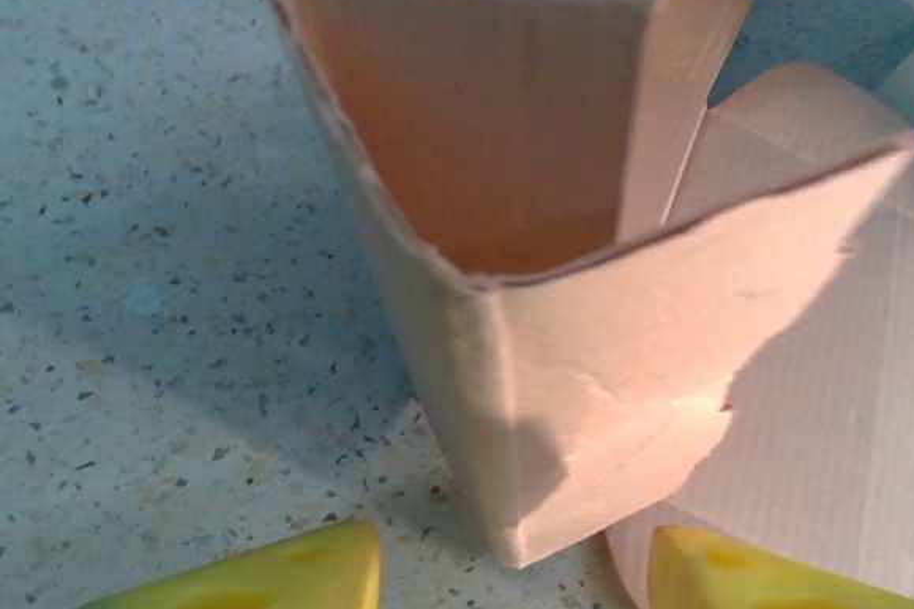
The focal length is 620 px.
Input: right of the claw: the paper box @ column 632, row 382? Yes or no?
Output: yes
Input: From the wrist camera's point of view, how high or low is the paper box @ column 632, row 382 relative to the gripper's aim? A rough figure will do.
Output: up: 35 millimeters
